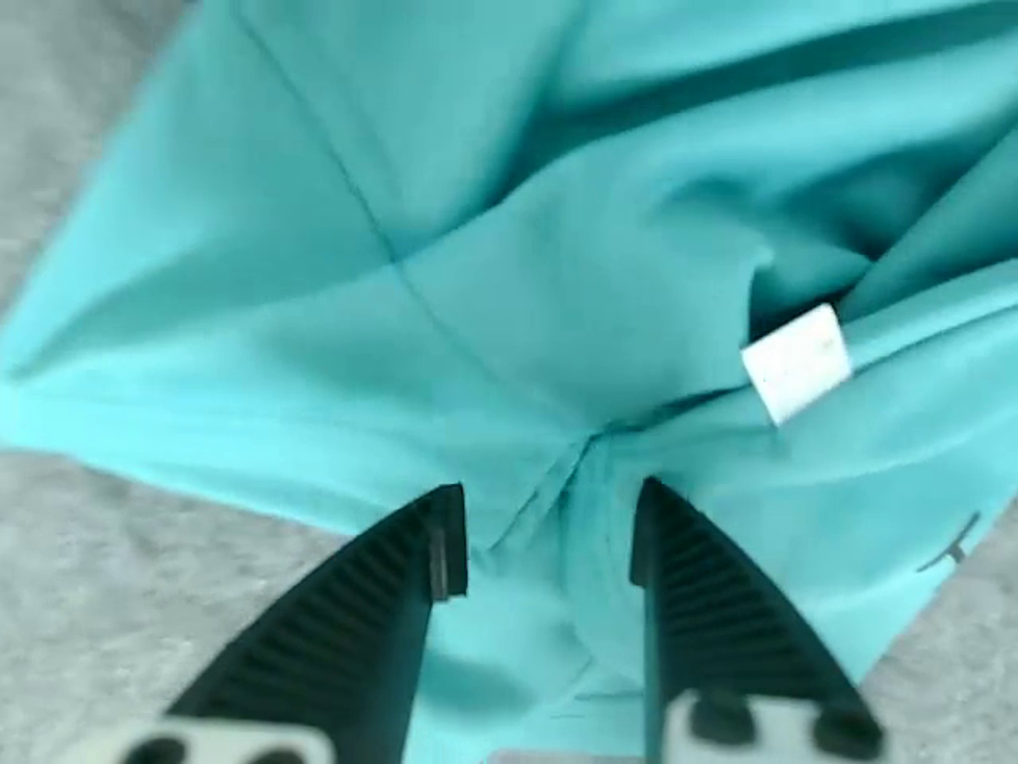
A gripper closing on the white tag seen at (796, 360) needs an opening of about 1.9 cm.
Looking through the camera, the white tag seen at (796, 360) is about 13.5 cm away.
